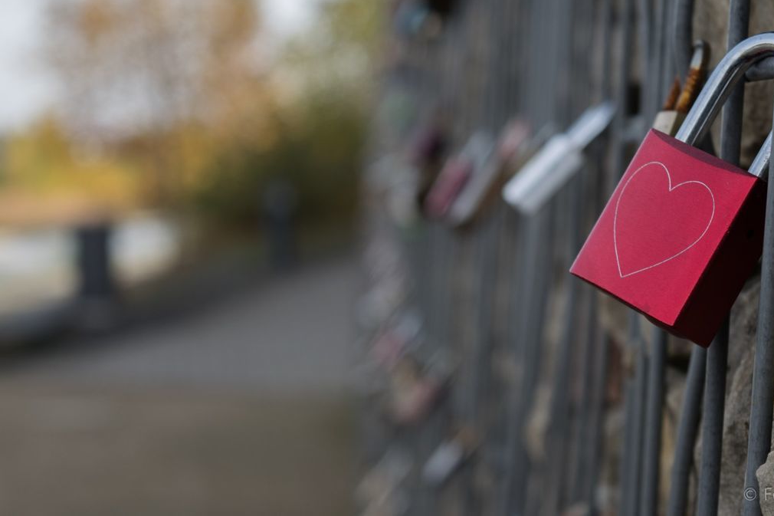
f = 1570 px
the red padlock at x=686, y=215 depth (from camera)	14.3 in.
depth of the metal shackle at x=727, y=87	15.3 in.
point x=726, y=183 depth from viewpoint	14.3 in.
